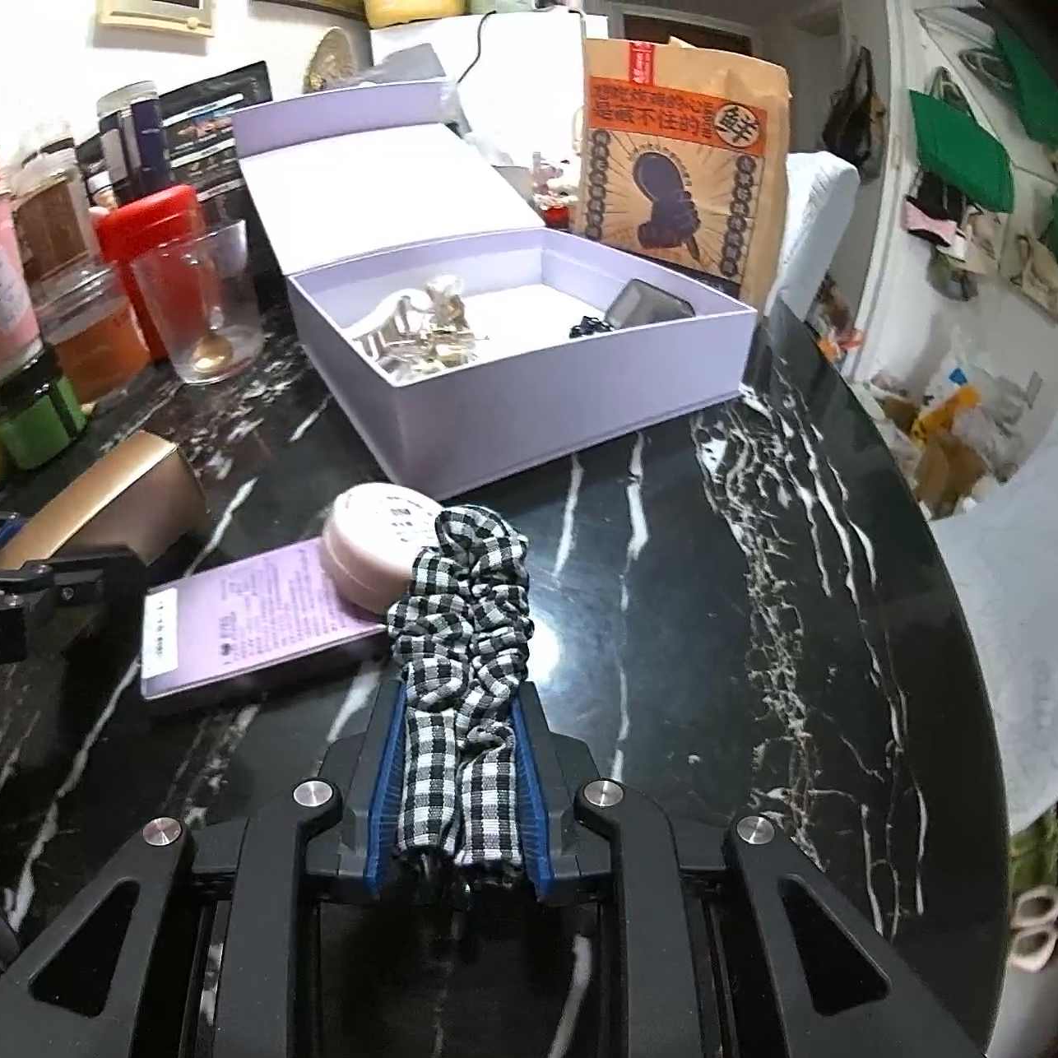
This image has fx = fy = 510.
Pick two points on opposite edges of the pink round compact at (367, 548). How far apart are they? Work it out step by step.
Physical span ≈ 4.1 cm
Edges: (338, 595), (406, 488)
Span in pixels = √((406 - 338)² + (595 - 488)²) = 127 px
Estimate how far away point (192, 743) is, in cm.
14.7
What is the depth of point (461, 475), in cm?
21.2
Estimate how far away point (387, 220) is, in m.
0.33
